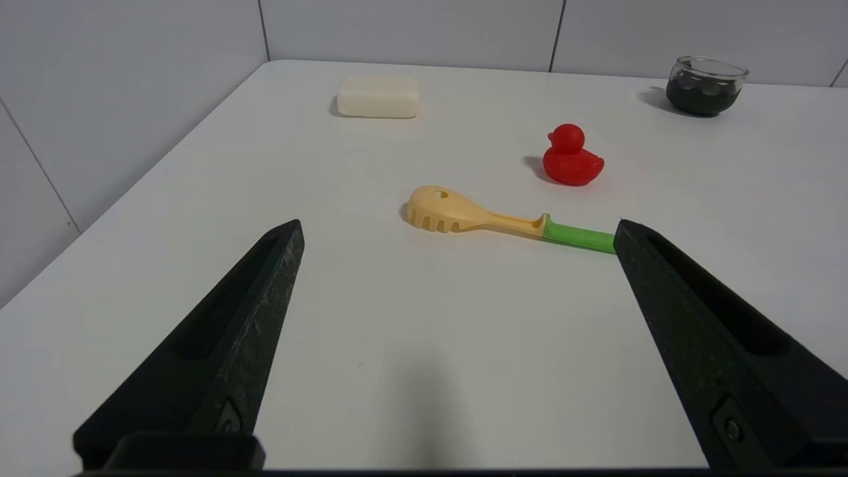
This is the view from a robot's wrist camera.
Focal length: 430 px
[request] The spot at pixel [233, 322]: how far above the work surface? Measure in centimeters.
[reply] 13.4
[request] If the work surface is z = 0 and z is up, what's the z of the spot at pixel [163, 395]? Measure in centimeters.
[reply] 13.7
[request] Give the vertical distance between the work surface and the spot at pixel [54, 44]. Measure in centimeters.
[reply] 10.7
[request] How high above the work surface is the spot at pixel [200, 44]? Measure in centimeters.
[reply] 6.2
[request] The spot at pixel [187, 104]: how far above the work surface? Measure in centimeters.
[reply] 1.8
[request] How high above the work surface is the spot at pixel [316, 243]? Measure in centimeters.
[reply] 0.0
